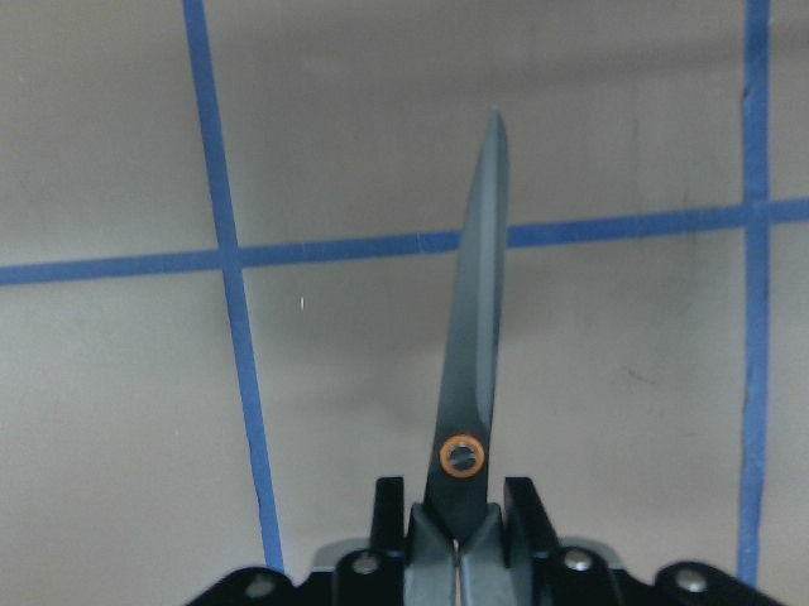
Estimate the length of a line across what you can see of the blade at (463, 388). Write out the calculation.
Physical size: about 9.8 cm
Opposite edges: (453, 536), (481, 150)
Size in pixels = sqrt((481 - 453)^2 + (536 - 150)^2) = 387 px
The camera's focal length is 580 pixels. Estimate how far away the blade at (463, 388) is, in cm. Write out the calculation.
Depth = focal length * physical size / size in pixels = 580 * 9.8 / 387 = 14.7 cm
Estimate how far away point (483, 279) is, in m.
0.14
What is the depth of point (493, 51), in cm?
25.5
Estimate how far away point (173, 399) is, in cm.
30.3
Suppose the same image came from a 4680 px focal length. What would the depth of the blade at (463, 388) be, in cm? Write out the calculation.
Depth = focal length * physical size / size in pixels = 4680 * 9.8 / 387 = 118.5 cm
